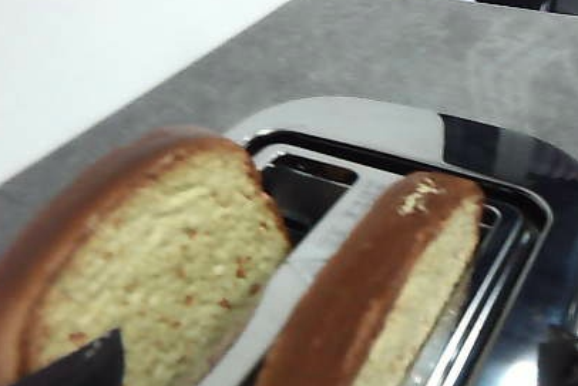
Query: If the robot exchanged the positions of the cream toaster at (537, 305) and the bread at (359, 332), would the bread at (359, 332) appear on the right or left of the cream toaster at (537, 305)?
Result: right
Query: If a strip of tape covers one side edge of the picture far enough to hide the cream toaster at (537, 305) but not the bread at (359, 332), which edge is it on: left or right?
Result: right
